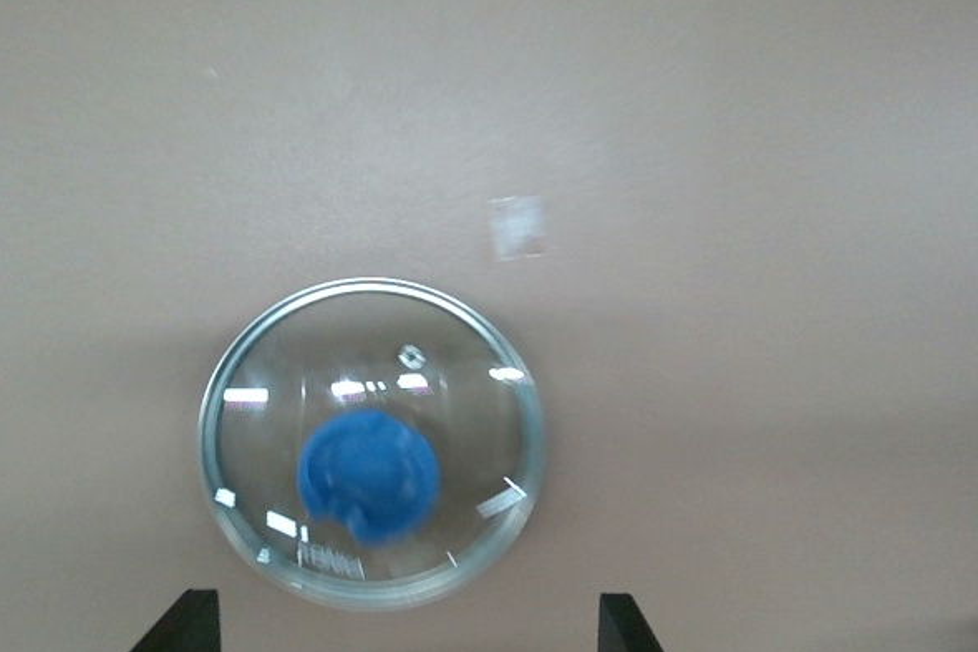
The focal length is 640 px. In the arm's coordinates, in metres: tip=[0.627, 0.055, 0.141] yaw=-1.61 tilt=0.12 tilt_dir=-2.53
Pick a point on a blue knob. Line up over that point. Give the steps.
Blue knob: pixel (368, 471)
Going straight down, the gripper lands at: (409, 457)
Error right in the picture ~ -0.018 m
Error up in the picture ~ -0.006 m
Picture right, in the arm's axes = (cos(yaw), sin(yaw)) = (cos(-1.61), sin(-1.61)) = (-0.039, -0.999)
Picture up, in the arm's axes = (-sin(yaw), cos(yaw)) = (0.999, -0.039)
Move = error right * picture right + error up * picture up = -0.018 * (-0.039, -0.999) + (-0.006) * (0.999, -0.039) = (-0.005, 0.018) m
New position = tip + move = (0.627, 0.055) + (-0.005, 0.018) = (0.622, 0.073) m
Distance to move = sqrt((-0.005)**2 + 0.018**2) = 0.019 m
Lined up before moving (within 0.02 m)? 0.019 < 0.02, so yes
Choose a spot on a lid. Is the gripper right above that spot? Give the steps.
Lid: pixel (372, 422)
Going straight down, the gripper lands at: (409, 457)
Error right in the picture ~ -0.016 m
Error up in the picture ~ 0.015 m
Picture right, in the arm's axes = (cos(yaw), sin(yaw)) = (cos(-1.61), sin(-1.61)) = (-0.039, -0.999)
Picture up, in the arm's axes = (-sin(yaw), cos(yaw)) = (0.999, -0.039)
Move = error right * picture right + error up * picture up = -0.016 * (-0.039, -0.999) + 0.015 * (0.999, -0.039) = (0.016, 0.015) m
New position = tip + move = (0.627, 0.055) + (0.016, 0.015) = (0.643, 0.070) m
Distance to move = sqrt(0.016**2 + 0.015**2) = 0.022 m
Lined up (within 0.02 m)? 0.022 >= 0.02, so no
